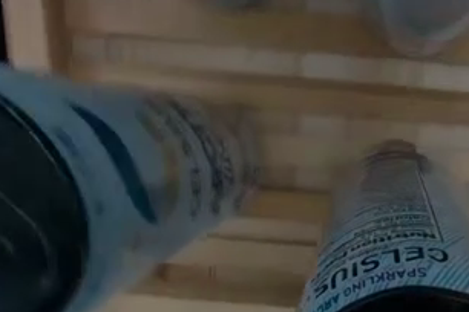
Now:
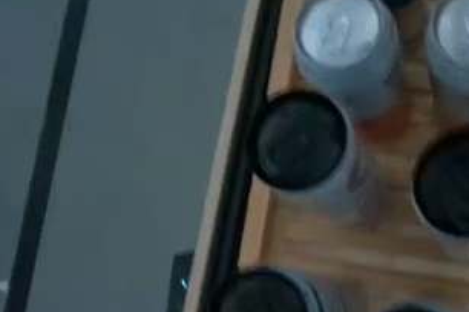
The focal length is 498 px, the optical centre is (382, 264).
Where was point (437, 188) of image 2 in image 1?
out of view
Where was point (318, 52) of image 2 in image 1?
out of view
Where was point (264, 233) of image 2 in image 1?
[48, 21]
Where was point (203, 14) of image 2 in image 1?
out of view
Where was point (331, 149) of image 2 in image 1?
out of view
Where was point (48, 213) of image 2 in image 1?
out of view
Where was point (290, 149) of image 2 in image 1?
out of view
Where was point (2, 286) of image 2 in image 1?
out of view
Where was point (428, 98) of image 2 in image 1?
out of view
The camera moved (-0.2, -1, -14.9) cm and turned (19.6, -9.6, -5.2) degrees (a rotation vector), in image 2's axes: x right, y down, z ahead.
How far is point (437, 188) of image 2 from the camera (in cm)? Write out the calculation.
Same point in image 1: out of view, so can't triangulate
Estimated depth ≈ 23.9 cm
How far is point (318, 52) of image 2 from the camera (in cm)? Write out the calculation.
Same point in image 1: out of view, so can't triangulate
Estimated depth ≈ 29.2 cm
